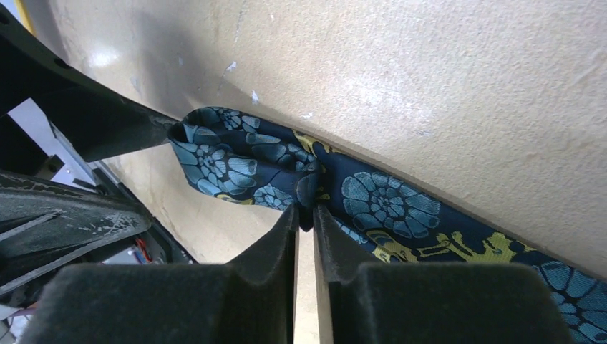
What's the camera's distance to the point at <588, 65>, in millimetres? 77
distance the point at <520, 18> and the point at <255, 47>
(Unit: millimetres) 109
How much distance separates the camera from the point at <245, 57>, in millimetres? 157
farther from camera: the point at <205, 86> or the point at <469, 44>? point at <205, 86>
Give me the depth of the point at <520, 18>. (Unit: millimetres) 82
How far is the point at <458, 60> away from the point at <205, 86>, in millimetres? 148
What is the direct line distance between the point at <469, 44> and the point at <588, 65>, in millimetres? 29
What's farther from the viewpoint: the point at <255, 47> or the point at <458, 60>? point at <255, 47>
